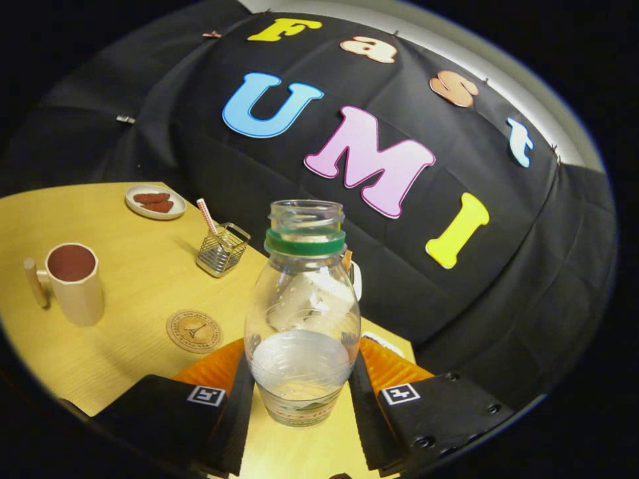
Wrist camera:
Assess if pixel <472, 267> is at a larger distance from the camera than the pale wooden table @ <137, 292>.

Yes.

For this image, is pixel <206, 340> less than 0.2 meters away from the camera?

No.

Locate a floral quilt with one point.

I can't tell, because I don't see any floral quilt.

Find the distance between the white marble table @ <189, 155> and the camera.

I can't spot any white marble table.

Is pixel <299, 250> more remote from the camera than the printed emblem @ <194, 330>?

No.

